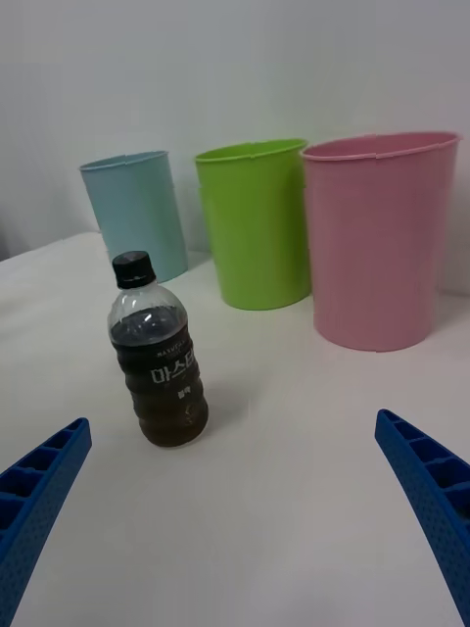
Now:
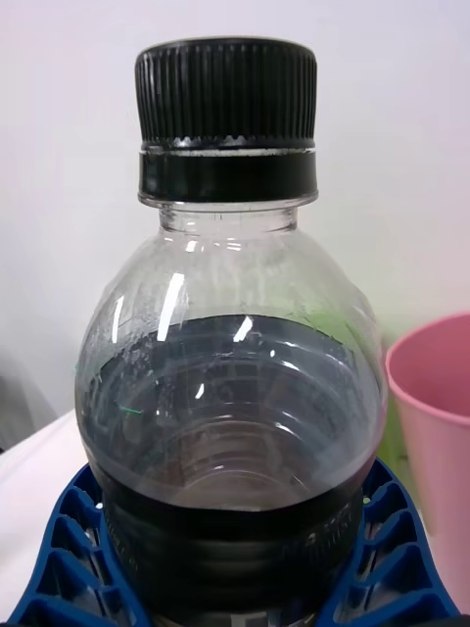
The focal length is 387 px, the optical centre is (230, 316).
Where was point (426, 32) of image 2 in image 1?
out of view
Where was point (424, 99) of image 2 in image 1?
out of view
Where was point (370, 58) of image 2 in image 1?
out of view
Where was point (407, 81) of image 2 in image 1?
out of view
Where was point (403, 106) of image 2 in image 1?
out of view
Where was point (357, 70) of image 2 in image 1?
out of view
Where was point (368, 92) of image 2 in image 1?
out of view
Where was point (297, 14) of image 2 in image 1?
out of view
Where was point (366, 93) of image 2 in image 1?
out of view
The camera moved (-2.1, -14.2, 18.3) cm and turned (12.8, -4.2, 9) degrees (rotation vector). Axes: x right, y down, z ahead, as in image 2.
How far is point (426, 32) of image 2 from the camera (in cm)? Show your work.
Match in image 1: out of view, so can't triangulate
Depth ~ 31.3 cm
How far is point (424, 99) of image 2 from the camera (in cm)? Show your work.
Match in image 1: out of view, so can't triangulate
Depth ~ 32.8 cm
